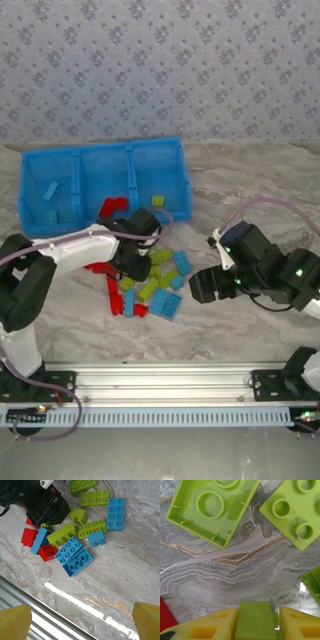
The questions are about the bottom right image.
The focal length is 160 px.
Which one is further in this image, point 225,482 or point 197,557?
point 197,557

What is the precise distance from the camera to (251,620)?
0.083 m

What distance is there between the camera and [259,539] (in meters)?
0.092

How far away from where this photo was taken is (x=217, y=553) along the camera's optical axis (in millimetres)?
96

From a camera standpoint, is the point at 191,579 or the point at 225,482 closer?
the point at 225,482

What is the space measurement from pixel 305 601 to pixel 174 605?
84mm

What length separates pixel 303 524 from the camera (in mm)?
74

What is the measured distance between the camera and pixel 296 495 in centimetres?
7.3

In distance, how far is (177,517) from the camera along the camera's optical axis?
8.2 centimetres

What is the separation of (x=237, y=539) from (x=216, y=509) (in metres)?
0.020

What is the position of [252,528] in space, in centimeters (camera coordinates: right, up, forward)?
(0.7, 1.8, 9.0)

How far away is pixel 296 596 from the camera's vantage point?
100mm

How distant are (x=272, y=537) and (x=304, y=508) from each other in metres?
0.024

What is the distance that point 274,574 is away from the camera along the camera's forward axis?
97mm

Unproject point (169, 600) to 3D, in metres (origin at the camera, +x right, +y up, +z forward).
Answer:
(-0.045, -0.026, 0.108)

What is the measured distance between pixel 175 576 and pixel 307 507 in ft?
0.278

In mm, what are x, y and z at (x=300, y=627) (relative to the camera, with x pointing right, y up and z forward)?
(26, -29, 67)

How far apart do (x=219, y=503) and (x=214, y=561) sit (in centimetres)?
3.4

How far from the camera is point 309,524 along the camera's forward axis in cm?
7.4

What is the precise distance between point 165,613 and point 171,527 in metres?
0.053

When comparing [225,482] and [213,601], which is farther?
[213,601]
